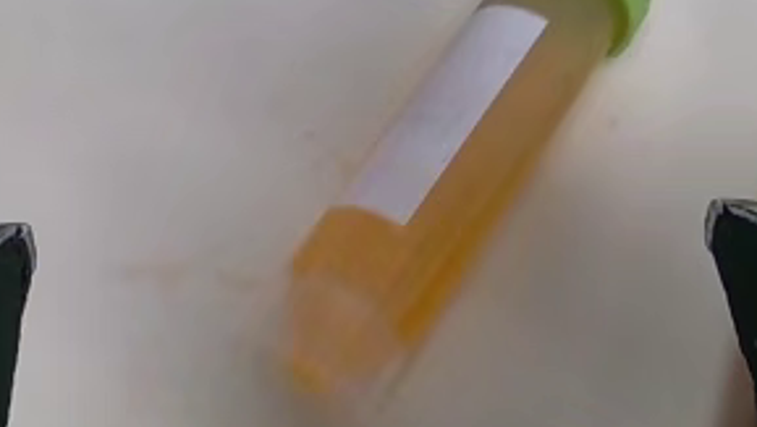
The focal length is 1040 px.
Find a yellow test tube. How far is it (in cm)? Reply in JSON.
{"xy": [383, 260], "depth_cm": 18.5}
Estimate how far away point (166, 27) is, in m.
0.243
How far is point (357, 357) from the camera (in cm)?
18.6
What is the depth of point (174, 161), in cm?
22.4
